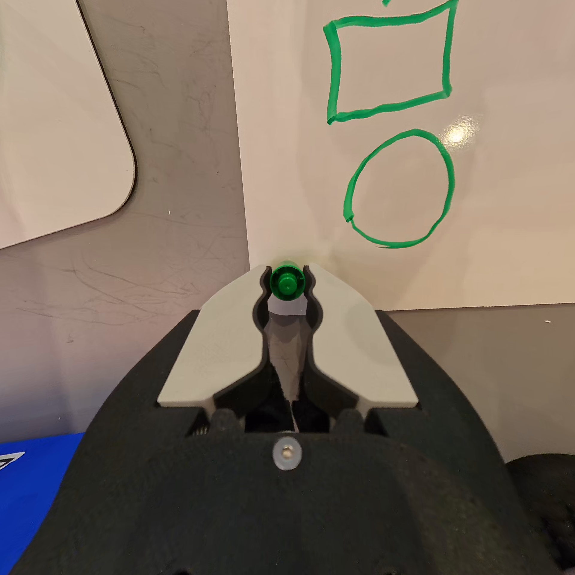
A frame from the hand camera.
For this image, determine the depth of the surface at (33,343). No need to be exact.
about 0.16 m
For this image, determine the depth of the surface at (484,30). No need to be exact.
about 0.12 m
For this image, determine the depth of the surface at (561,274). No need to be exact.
about 0.14 m
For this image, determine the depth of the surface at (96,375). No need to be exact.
about 0.17 m
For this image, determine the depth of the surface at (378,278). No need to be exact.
about 0.15 m
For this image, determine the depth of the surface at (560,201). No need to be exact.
about 0.13 m
